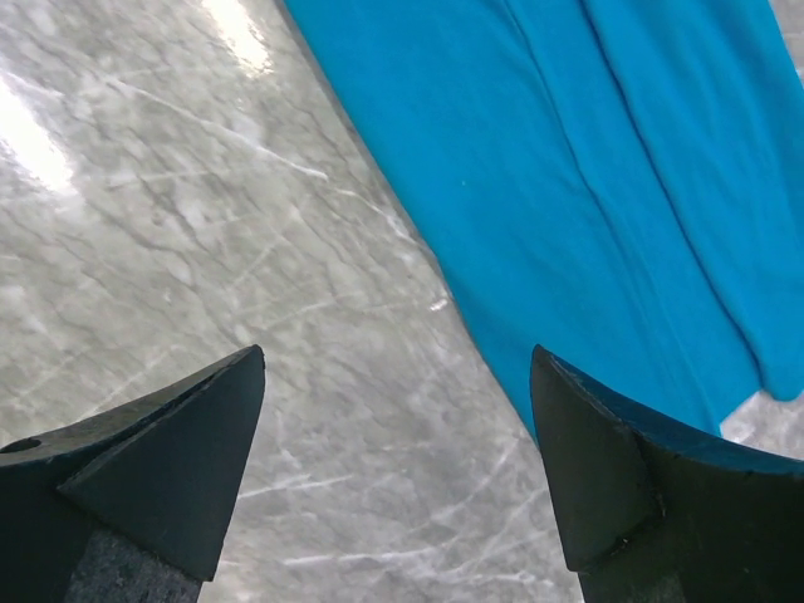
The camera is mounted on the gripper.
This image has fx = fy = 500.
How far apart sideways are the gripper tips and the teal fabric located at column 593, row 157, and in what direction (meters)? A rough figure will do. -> right: 0.10 meters
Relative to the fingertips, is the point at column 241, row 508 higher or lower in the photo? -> lower
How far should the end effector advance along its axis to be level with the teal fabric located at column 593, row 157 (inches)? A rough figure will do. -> approx. 5 inches
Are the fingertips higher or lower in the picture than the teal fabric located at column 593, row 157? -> lower
